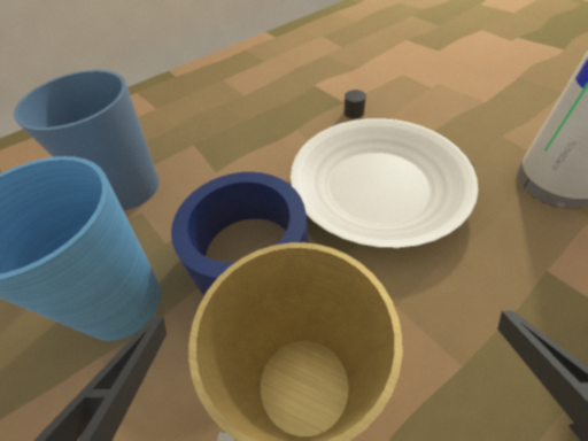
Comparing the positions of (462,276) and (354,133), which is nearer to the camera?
(462,276)

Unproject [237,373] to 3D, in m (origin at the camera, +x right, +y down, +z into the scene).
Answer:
(-0.031, 0.082, 0.183)

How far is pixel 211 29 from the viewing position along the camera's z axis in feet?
1.826

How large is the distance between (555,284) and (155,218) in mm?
335

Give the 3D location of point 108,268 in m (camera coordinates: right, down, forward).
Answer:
(-0.105, 0.027, 0.193)

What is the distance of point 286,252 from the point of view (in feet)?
0.563

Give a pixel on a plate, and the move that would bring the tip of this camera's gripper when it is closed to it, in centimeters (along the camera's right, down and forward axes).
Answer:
(385, 183), offset (7.5, -6.8, 21.6)

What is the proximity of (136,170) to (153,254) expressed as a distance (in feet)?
0.253

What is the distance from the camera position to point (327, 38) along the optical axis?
53.0 centimetres

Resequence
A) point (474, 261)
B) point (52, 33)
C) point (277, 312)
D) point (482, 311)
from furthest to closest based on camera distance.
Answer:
point (52, 33)
point (474, 261)
point (482, 311)
point (277, 312)

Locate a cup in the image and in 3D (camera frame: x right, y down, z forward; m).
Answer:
[295, 346], at (0.001, 0.086, 0.234)

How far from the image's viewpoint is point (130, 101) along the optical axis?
280 millimetres

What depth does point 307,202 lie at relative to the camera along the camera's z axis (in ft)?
0.972

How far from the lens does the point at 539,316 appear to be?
23.9cm

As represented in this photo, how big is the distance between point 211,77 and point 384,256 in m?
0.360

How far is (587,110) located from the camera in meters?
0.237

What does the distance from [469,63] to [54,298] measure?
20.40 inches

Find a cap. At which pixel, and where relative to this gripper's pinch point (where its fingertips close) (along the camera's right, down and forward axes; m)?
(354, 103), offset (0.056, -0.163, 0.274)

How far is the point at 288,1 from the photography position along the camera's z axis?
61.2 cm

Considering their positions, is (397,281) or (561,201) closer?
(397,281)
